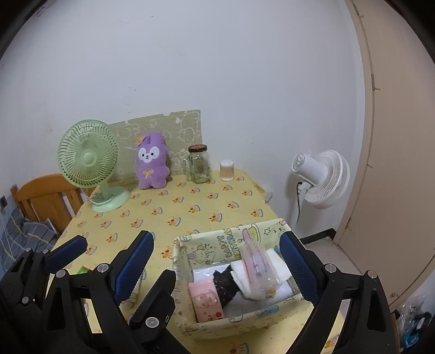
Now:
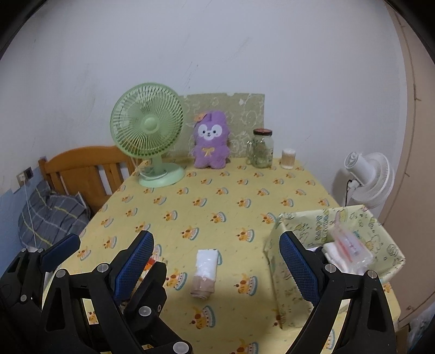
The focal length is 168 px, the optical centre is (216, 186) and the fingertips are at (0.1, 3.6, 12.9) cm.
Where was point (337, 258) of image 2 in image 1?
[241, 277]
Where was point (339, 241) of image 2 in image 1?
[244, 260]
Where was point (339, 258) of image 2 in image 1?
[243, 277]
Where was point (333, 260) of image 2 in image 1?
[238, 279]
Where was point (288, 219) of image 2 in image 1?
[185, 241]
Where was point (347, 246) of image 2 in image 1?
[250, 266]
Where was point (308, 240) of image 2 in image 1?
[219, 257]
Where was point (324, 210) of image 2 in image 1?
[225, 230]
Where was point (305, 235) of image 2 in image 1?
[212, 253]
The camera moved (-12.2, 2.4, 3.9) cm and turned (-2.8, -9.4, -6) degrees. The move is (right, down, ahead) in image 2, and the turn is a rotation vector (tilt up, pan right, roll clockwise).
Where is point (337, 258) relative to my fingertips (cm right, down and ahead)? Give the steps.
Match in image 1: (241, 277)
Lens distortion: too large to triangulate
Depth ≈ 18.6 cm
Right of the camera ≈ 18.2 cm
Down from the camera ≈ 10.8 cm
From the fingertips = (right, down, depth) - fingertips = (18.2, 10.8, 18.6) - (0.1, 3.6, 12.9) = (18.1, 7.2, 5.7) cm
Between the fingers? no
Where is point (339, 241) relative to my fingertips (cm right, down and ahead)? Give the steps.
Match in image 1: (244, 260)
Lens distortion: too large to triangulate
Depth ≈ 20.2 cm
Right of the camera ≈ 19.5 cm
Down from the camera ≈ 8.7 cm
From the fingertips = (right, down, depth) - fingertips = (19.5, 8.7, 20.2) - (0.1, 3.6, 12.9) = (19.4, 5.1, 7.3) cm
Between the fingers? no
